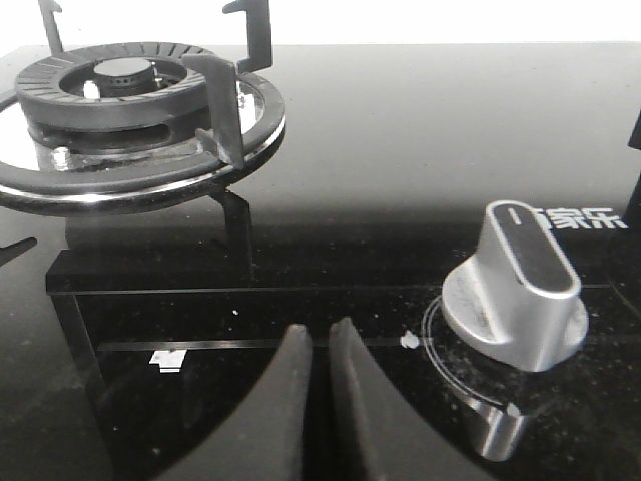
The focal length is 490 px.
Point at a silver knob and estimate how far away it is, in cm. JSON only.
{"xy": [513, 305], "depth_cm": 13.4}
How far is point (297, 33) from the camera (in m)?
0.550
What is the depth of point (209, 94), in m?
0.221
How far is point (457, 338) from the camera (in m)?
0.163
